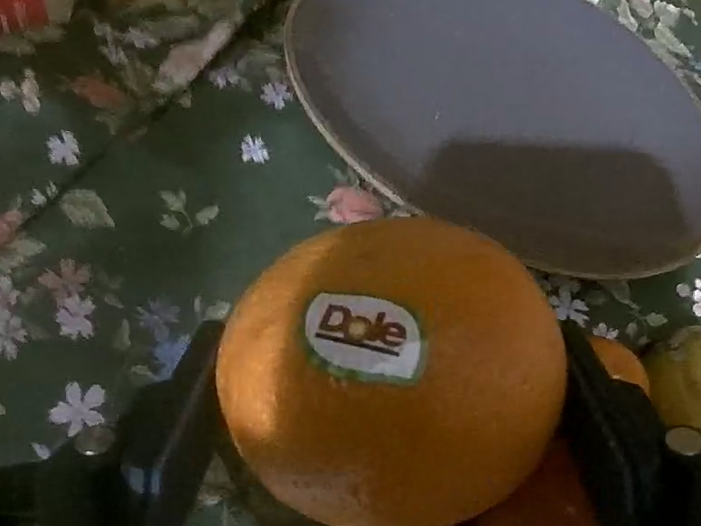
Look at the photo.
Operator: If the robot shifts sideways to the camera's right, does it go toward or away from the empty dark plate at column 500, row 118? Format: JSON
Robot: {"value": "toward"}
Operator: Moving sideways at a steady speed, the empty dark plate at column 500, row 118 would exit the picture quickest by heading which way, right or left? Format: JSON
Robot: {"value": "right"}
